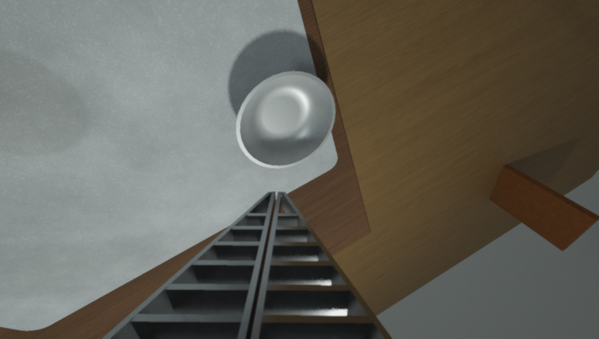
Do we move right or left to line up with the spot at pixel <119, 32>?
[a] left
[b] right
[a] left
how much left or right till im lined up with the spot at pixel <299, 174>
Right: 1.0 centimetres
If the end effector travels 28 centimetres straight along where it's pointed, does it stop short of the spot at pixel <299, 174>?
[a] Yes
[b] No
[b] No
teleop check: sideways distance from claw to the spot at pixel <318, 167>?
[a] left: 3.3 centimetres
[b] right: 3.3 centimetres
[b] right: 3.3 centimetres
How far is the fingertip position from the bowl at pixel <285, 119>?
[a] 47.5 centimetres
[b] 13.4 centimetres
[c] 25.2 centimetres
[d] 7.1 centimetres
[b] 13.4 centimetres
